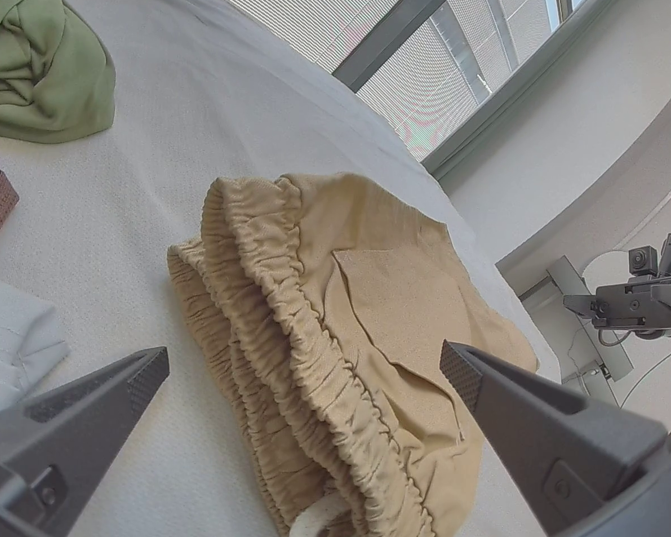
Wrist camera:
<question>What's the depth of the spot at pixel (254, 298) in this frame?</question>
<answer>About 9.0 centimeters</answer>
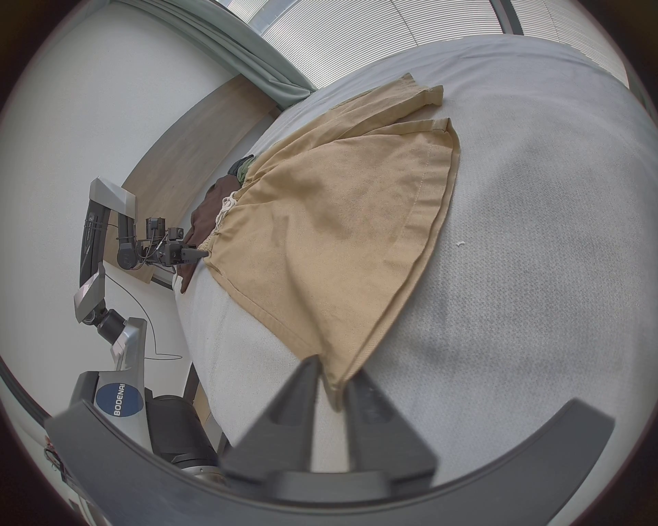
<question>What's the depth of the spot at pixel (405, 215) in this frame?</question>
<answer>About 11.3 centimeters</answer>
